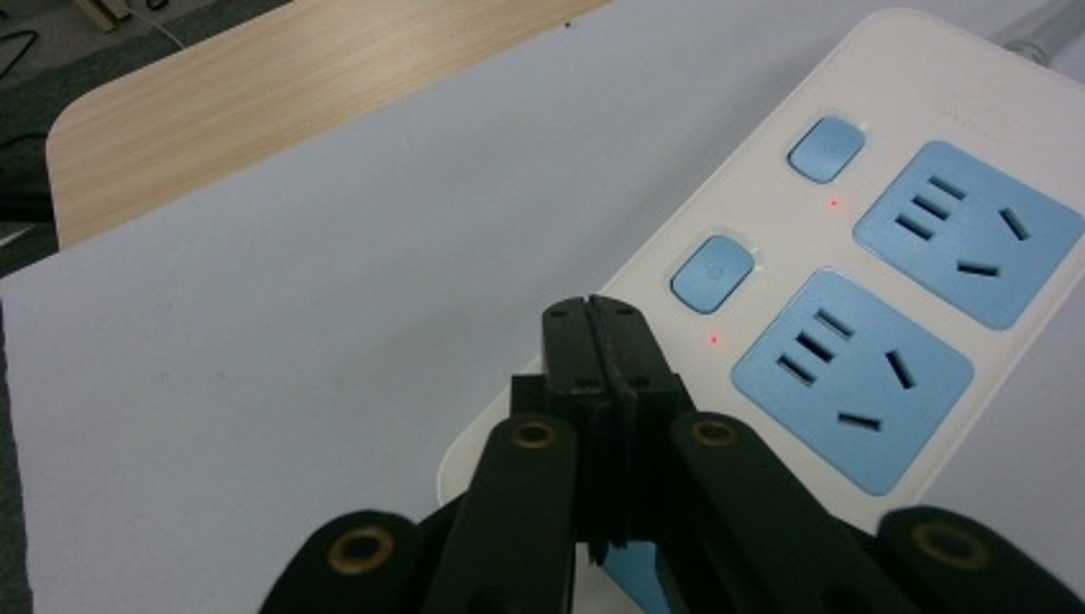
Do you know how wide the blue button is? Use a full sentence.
The real width of the blue button is roughly 1.1cm.
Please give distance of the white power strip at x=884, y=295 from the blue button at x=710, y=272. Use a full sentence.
The direct distance between the white power strip and the blue button works out to 3.5cm.
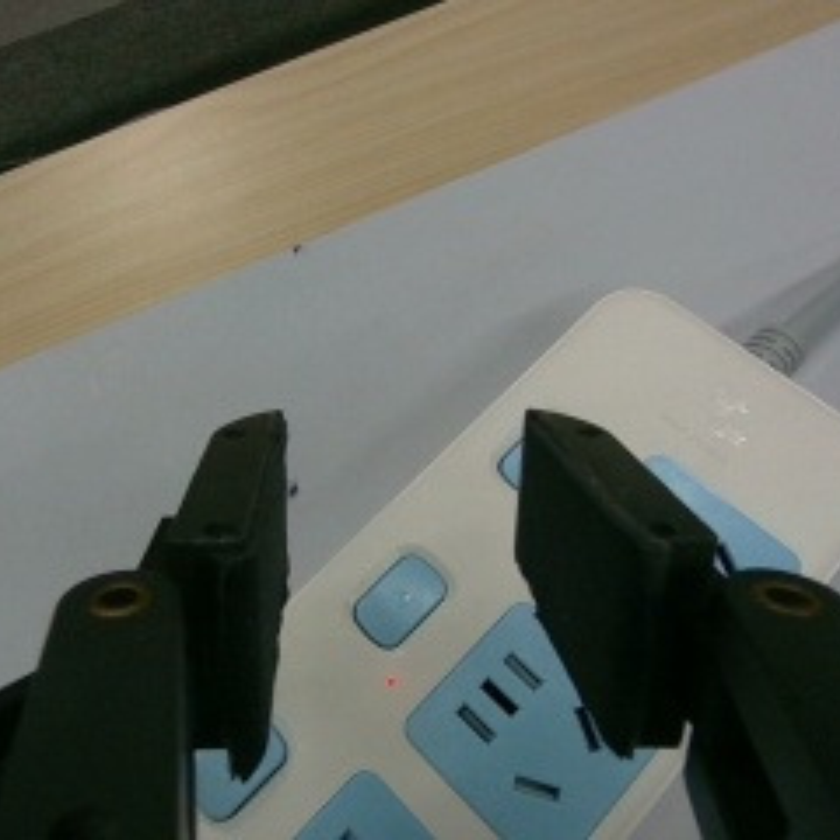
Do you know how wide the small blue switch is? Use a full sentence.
The real width of the small blue switch is roughly 1.2cm.
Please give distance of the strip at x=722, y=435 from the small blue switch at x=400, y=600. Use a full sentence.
The direct distance between the strip and the small blue switch works out to 7.4cm.
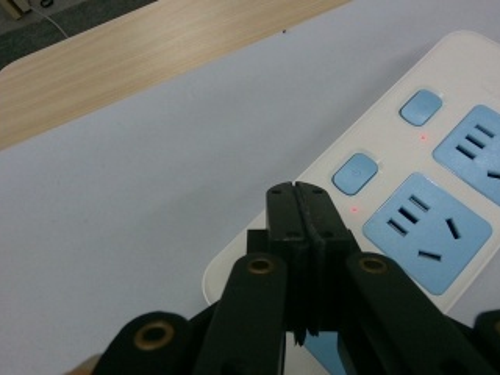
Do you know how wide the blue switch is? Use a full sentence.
The real width of the blue switch is roughly 1.2cm.
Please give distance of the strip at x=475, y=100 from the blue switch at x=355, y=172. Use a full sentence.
The direct distance between the strip and the blue switch works out to 6.0cm.
